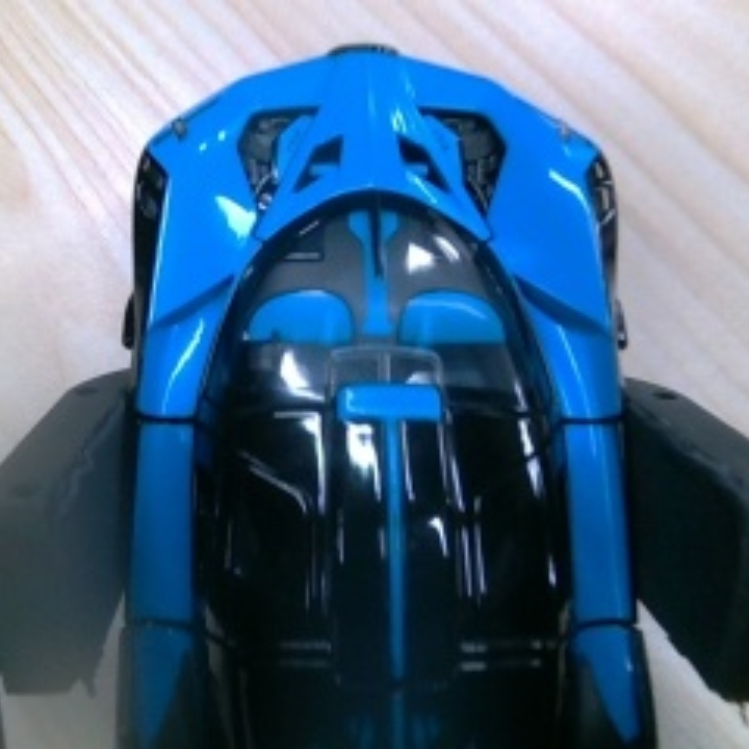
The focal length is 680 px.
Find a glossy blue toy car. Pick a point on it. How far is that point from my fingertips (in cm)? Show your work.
Where the fingertips would meet: at (358, 413), depth ≈ 11.2 cm
Glossy blue toy car: at (382, 578), depth ≈ 7.1 cm
Ahead = object depth − fingertip depth = 7.1 − 11.2 = -4.1 cm
Right of the fingertips ≈ -0.1 cm
Down from the fingertips ≈ 1.5 cm
Distance = √(ahead² + right² + down²) = √((-4.1)² + (-0.1)² + 1.5²) = 4.4 cm
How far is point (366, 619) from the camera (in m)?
0.07
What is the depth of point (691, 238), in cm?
12.6
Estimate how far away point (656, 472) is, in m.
0.08
